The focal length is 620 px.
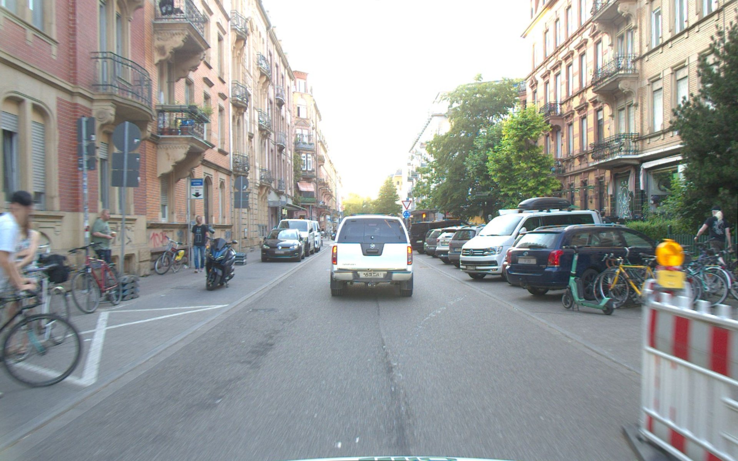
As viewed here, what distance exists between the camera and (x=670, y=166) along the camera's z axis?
87.8ft

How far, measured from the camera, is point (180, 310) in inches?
441

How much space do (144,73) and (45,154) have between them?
4.27 m

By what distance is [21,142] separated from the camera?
12396 millimetres

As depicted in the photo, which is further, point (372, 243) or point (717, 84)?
point (717, 84)

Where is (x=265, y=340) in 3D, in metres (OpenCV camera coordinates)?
(-1.49, 1.47, 8.40)

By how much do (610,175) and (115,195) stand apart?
25561 millimetres

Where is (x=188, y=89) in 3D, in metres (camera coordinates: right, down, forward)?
(-7.50, -5.26, 24.98)

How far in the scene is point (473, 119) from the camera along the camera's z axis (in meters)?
48.3

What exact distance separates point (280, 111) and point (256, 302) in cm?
4096

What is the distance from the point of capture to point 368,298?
1347 centimetres

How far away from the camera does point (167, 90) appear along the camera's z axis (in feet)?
69.2

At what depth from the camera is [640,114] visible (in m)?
29.3

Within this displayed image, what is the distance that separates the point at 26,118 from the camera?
12422 millimetres

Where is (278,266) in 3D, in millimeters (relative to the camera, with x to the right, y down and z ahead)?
(-3797, 1462, 24259)

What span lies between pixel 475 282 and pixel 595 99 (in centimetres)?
2087

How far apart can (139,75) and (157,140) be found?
2.10m

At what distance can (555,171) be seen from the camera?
133 feet

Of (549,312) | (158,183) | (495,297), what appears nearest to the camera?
(549,312)

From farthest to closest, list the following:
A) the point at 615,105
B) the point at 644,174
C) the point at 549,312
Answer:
the point at 615,105, the point at 644,174, the point at 549,312

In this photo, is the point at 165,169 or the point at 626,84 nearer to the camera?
the point at 165,169

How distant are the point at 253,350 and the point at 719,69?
46.0 feet

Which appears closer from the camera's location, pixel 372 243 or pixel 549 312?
pixel 549 312
